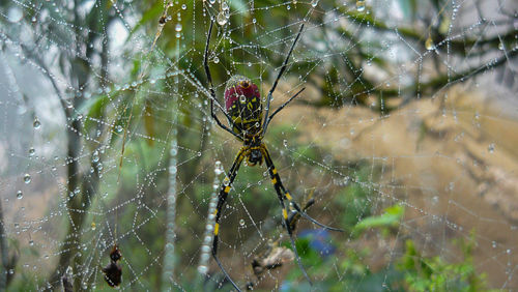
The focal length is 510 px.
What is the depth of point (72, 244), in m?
0.32
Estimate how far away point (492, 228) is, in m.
0.50
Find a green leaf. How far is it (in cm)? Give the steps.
Position in the image: (381, 220)
Edges: (353, 230), (404, 211)
Size in pixels = √((404 - 353)² + (230 - 211)²) = 54 px
Physical size ≈ 4.0 cm
Distance from the camera = focal length × physical size / size in pixels = 510 × 4.0 / 54 = 37.8 cm
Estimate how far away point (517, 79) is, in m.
0.41
